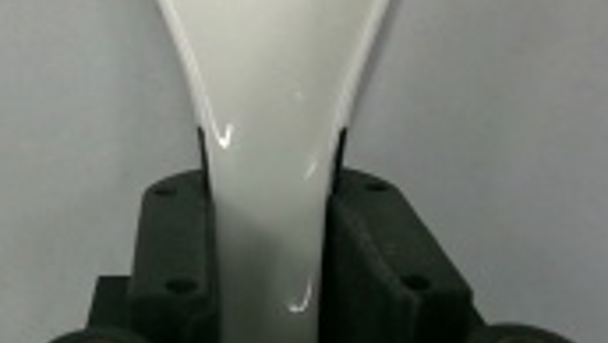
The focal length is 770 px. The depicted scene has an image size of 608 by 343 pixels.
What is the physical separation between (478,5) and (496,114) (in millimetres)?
17

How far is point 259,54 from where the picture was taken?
93mm

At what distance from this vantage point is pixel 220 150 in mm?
93

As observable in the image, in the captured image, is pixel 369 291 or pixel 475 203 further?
pixel 475 203

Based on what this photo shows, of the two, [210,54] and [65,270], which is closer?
[210,54]

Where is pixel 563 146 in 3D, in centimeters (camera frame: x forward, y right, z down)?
(12.4, 3.9, -0.4)

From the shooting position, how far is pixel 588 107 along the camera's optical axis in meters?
0.12

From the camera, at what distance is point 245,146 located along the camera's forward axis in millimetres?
93

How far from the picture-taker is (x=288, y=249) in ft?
0.30

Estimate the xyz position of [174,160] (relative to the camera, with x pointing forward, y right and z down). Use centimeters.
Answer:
(11.5, -2.0, -0.2)

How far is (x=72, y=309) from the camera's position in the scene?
4.50 inches

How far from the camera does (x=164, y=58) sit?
112 mm

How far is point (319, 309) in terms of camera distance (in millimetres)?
94

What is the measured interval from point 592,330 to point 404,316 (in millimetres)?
68

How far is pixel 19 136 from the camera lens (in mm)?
110

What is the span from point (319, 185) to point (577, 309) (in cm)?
5.7

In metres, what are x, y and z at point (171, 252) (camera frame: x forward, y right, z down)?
(0.079, -0.014, 0.008)

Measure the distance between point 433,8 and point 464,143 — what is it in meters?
0.02

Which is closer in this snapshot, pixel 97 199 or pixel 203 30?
pixel 203 30

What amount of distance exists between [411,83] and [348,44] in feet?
0.09

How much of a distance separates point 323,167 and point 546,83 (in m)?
0.05
